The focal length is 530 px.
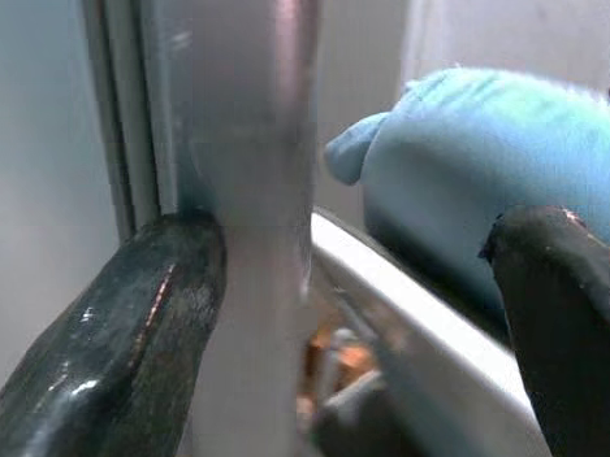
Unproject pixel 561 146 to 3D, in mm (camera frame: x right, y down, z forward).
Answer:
(95, -30, 189)

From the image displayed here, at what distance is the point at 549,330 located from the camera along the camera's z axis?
7.8cm

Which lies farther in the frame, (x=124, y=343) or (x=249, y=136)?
(x=249, y=136)

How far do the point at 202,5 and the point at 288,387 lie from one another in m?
0.094

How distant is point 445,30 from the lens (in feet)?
2.512

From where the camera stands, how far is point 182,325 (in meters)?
0.074

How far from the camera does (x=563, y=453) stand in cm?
7.6

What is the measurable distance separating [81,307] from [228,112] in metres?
0.041

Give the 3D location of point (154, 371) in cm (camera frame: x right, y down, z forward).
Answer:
(-1.8, 1.8, 6.5)

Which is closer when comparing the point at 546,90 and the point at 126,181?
the point at 126,181

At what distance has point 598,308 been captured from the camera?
0.217 ft

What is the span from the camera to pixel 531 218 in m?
0.089

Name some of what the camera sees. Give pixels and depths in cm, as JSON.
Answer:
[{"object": "blue cushion", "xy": [552, 181], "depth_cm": 18.9}]

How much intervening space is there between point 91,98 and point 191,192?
0.025 meters

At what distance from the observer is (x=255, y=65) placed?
3.50 inches

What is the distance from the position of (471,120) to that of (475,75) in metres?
0.028

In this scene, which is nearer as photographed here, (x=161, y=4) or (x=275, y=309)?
(x=161, y=4)

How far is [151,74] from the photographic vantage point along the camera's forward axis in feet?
0.285
